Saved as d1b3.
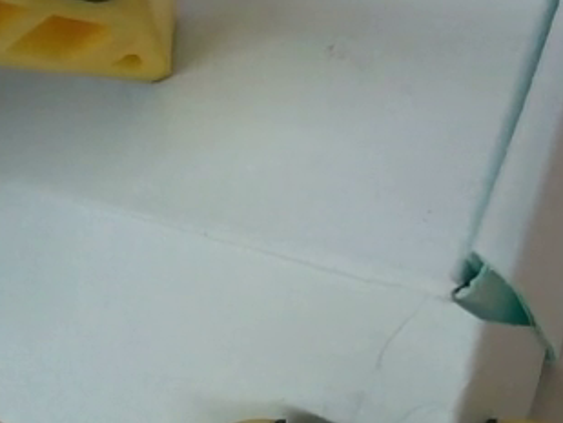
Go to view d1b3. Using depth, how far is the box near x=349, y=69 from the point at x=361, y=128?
1 cm

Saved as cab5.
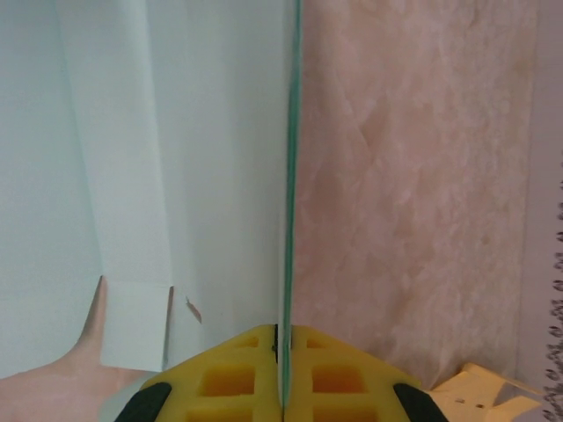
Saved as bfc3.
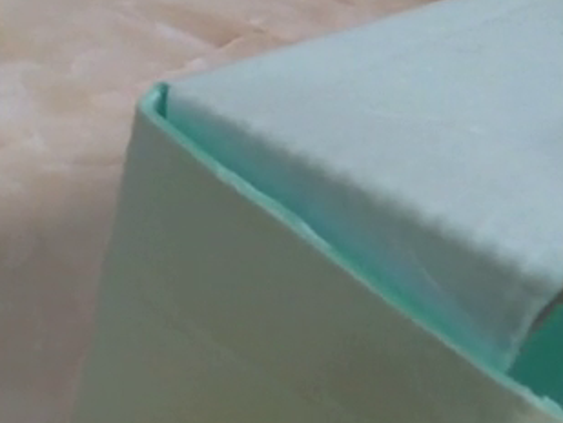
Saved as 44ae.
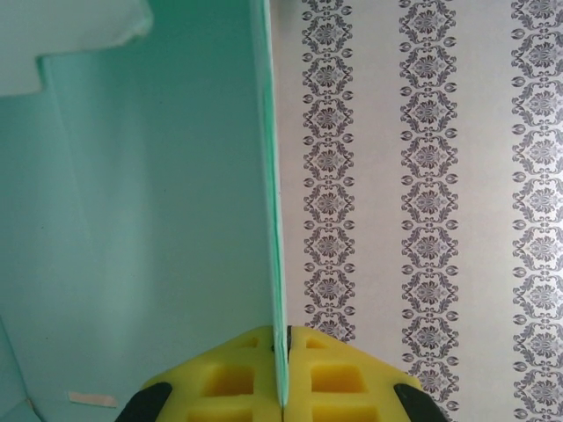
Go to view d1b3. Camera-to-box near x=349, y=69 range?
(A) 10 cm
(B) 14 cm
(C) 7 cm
A

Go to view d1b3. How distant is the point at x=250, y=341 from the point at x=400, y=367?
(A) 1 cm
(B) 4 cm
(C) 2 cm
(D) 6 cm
C

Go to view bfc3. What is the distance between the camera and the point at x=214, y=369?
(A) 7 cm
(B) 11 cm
A

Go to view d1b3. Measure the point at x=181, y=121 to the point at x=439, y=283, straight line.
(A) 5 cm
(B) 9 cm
A

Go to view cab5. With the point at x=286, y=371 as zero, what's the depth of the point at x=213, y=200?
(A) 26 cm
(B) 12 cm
B

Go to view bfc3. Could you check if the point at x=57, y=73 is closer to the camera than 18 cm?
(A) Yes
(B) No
B

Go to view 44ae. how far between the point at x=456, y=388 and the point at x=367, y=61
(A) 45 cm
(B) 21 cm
A

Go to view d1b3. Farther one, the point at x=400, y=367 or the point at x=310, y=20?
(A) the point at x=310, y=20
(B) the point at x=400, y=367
A

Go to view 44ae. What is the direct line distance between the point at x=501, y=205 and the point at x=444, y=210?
7 cm

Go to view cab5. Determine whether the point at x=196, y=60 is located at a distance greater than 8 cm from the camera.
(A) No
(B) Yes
B

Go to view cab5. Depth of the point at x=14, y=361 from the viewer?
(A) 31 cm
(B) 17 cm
B

